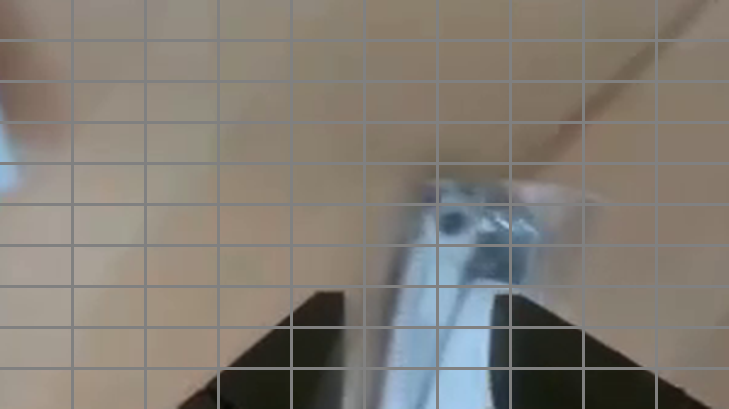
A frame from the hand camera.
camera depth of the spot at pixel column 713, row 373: 6 inches
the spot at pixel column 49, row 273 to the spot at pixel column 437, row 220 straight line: 3 inches
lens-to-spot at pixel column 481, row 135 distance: 5 inches
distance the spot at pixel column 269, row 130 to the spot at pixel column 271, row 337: 2 inches
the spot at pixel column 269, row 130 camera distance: 5 inches
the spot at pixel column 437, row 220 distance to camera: 5 inches
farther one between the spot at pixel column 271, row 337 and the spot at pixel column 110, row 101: The spot at pixel column 110, row 101
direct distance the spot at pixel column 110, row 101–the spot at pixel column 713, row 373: 5 inches
